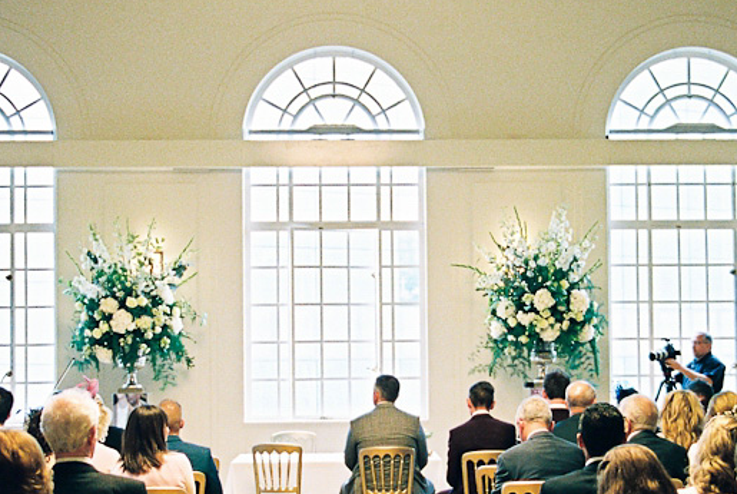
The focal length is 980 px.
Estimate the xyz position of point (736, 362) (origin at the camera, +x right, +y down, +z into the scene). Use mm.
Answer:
(3741, 1187, 10062)

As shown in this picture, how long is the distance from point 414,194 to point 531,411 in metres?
4.90

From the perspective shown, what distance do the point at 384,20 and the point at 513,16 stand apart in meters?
1.27

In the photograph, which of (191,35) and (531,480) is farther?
(191,35)

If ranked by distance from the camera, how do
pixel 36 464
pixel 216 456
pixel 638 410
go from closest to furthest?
pixel 36 464, pixel 638 410, pixel 216 456

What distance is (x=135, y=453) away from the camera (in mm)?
5040

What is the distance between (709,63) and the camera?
408 inches

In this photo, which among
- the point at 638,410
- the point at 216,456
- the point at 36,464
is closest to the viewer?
the point at 36,464

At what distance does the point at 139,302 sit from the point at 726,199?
19.8ft

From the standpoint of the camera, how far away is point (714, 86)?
34.0 ft

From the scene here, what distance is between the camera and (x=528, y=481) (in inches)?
195

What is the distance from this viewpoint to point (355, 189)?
10.1 m

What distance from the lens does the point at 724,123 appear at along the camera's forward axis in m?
10.4

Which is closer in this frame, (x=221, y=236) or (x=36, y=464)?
(x=36, y=464)

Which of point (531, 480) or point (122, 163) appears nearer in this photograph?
point (531, 480)

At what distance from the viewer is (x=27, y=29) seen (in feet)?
31.5

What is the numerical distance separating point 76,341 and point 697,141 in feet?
20.6

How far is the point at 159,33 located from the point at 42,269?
8.50 ft

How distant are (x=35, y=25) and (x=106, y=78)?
86 centimetres

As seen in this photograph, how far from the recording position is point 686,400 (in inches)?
202

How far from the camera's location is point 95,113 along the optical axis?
9.57m

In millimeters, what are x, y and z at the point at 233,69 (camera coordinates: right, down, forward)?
(-1313, -1716, 9697)

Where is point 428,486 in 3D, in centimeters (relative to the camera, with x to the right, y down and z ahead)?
(46, 183, 741)
